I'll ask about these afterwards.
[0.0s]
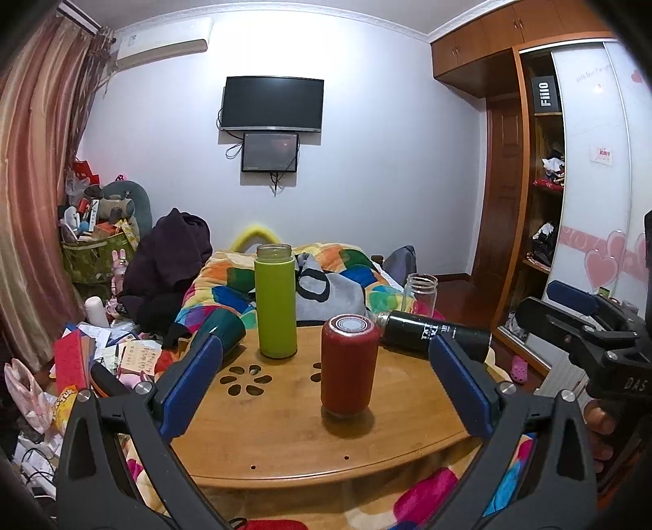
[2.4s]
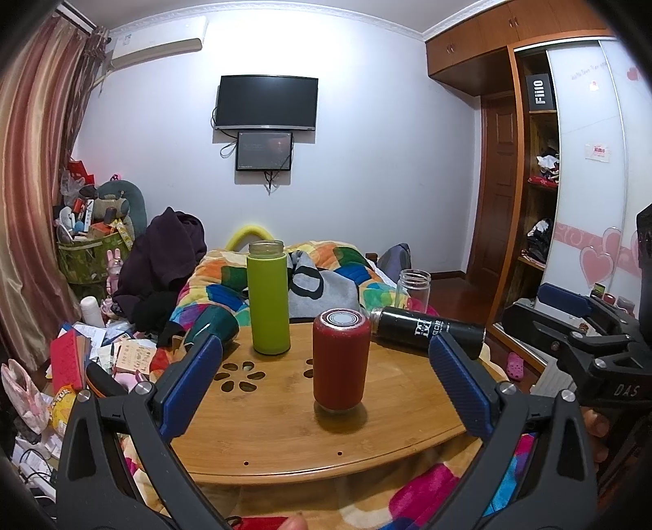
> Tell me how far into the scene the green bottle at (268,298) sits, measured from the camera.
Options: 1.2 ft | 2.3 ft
1.2 ft
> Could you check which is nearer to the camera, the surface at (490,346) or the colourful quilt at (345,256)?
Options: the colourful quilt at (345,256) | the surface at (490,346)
the colourful quilt at (345,256)
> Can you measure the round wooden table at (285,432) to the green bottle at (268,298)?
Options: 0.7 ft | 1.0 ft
0.7 ft
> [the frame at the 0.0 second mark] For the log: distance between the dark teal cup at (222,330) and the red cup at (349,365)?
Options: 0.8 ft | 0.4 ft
0.8 ft
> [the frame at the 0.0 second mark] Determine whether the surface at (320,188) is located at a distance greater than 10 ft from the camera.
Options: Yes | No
No
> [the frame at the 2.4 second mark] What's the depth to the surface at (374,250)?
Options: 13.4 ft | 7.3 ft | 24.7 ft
7.3 ft
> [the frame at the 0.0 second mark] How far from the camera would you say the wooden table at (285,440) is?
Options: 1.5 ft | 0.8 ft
0.8 ft
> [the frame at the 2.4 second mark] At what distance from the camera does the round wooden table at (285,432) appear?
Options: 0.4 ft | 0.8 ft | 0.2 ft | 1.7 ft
0.8 ft
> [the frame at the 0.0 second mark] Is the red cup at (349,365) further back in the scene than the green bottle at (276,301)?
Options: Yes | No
No
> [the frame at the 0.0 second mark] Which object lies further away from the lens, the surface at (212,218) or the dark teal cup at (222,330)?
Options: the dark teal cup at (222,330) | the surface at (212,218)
the surface at (212,218)
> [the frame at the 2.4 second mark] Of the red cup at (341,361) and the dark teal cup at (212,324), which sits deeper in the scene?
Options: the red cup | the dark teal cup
the dark teal cup
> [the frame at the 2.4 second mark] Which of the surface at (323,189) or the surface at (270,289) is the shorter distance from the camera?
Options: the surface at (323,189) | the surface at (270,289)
the surface at (270,289)
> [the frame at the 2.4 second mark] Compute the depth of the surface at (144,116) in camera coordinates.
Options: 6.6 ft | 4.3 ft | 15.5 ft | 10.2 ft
4.3 ft
